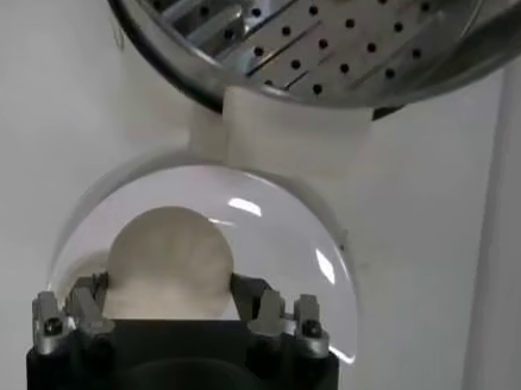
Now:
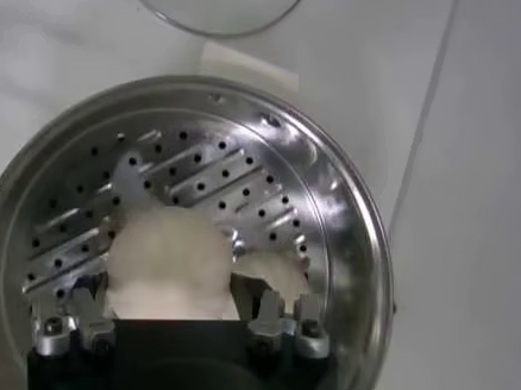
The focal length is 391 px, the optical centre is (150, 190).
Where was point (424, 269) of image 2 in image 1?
out of view
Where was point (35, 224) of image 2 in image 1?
out of view
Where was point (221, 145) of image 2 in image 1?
out of view
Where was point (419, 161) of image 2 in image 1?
out of view
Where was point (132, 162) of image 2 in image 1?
out of view
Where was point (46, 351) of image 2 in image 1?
on the gripper
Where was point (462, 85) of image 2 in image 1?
out of view
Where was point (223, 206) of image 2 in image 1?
out of view
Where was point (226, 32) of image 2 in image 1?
out of view
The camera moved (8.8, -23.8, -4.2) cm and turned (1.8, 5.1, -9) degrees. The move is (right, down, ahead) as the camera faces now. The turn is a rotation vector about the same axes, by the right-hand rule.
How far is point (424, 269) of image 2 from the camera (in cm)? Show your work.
In image 1: out of view, so can't triangulate
Depth by eye ≈ 51.7 cm
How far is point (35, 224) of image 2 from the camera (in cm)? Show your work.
In image 1: out of view, so can't triangulate
Depth by eye ≈ 31.7 cm
